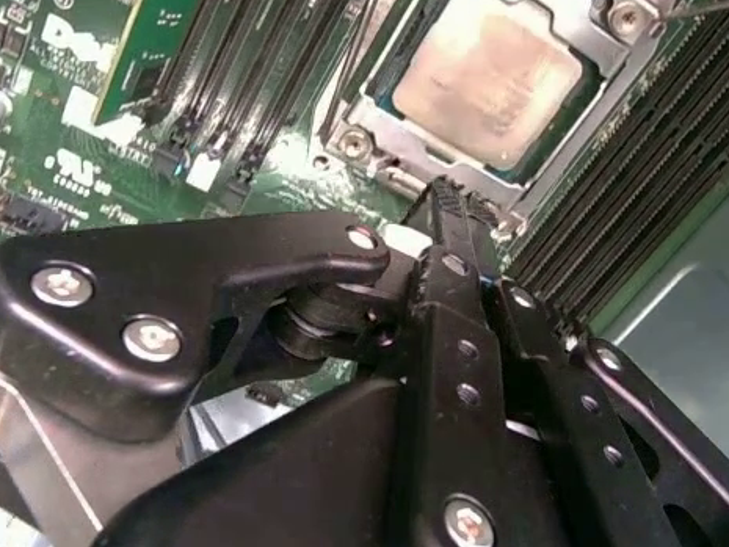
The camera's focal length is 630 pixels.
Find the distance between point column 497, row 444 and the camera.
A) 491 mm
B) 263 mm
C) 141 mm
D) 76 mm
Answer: D
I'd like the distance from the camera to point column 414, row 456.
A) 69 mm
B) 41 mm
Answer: A
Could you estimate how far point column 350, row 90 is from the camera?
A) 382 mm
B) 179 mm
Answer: B
